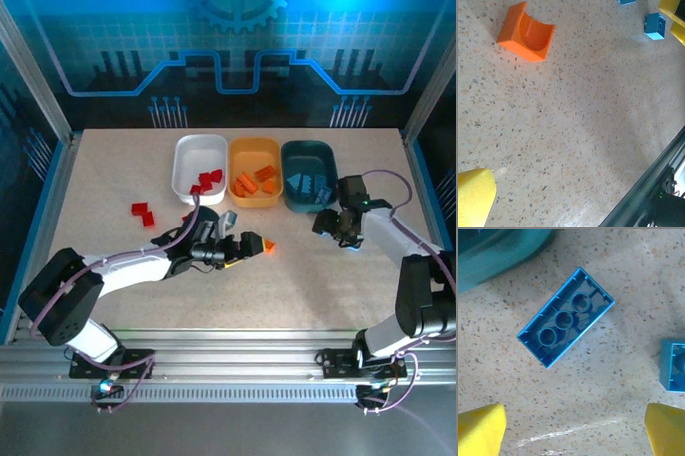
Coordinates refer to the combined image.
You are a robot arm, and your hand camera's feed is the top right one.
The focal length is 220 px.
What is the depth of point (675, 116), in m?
0.50
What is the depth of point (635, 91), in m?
0.33
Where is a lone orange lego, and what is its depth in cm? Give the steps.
Location: (526, 32)
Edges: (504, 19), (549, 44)
Size in pixels = sqrt((549 - 504)^2 + (44 - 19)^2) = 51 px
Physical size ≈ 3.7 cm
Distance = focal length * physical size / size in pixels = 220 * 3.7 / 51 = 16.0 cm
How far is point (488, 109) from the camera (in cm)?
15.7
